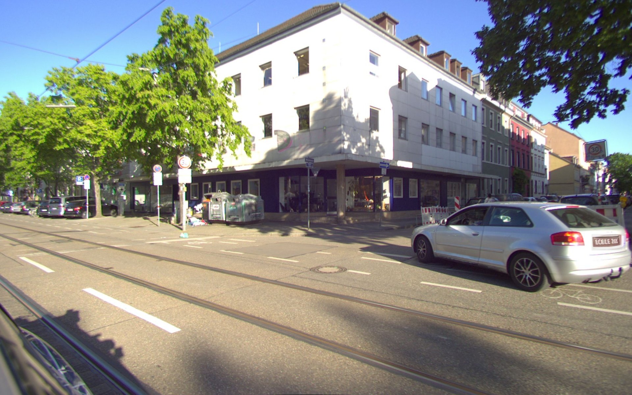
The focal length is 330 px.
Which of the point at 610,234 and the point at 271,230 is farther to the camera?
the point at 271,230

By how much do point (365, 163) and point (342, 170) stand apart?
1319 mm

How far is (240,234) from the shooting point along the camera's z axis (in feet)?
47.1

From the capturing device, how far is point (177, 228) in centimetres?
1804

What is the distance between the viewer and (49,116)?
2204 cm

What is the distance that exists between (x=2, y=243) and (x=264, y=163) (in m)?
12.9

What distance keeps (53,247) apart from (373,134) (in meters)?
15.9

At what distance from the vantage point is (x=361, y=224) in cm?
1804

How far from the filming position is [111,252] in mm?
9560

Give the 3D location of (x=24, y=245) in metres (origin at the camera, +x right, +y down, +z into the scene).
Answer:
(-10.31, 1.71, 11.81)

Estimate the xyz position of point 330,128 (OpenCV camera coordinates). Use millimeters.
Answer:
(1059, -3624, 17951)

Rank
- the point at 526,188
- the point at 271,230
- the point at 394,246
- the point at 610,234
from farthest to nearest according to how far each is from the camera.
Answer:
the point at 526,188 > the point at 271,230 > the point at 394,246 > the point at 610,234

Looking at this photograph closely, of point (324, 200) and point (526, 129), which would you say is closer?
point (324, 200)

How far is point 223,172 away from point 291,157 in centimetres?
483

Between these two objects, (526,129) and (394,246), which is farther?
(526,129)

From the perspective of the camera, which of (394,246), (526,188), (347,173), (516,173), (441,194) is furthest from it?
(526,188)

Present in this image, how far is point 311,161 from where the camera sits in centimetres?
1525

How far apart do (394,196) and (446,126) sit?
31.7 ft

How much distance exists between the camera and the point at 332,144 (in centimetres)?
1782

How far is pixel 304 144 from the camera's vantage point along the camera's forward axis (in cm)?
1907

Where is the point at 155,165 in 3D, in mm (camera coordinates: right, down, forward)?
(-10389, -2045, 21976)

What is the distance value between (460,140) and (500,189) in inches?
482

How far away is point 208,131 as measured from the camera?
1624 cm
